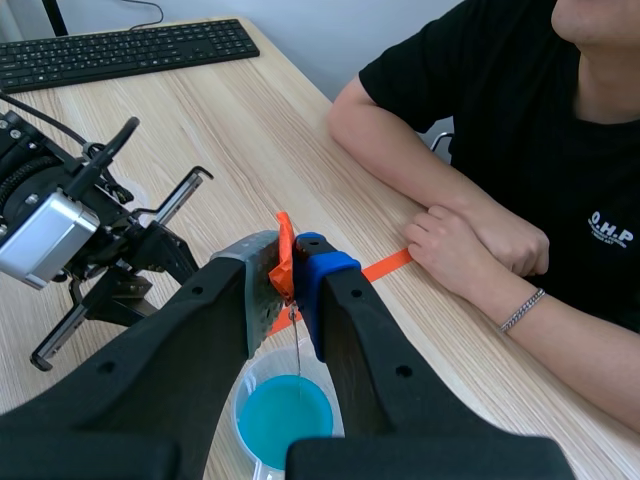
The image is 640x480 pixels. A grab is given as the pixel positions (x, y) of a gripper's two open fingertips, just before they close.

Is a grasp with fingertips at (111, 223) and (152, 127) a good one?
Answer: Yes

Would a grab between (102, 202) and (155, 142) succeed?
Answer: Yes

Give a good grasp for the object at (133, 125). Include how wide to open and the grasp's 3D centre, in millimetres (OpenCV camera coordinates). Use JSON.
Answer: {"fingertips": [[109, 164], [156, 176]], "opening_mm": 30, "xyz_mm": [-119, -42, 240]}

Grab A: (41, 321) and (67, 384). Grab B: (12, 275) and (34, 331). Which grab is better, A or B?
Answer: A

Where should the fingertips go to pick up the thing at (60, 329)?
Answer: [[29, 377], [101, 311]]

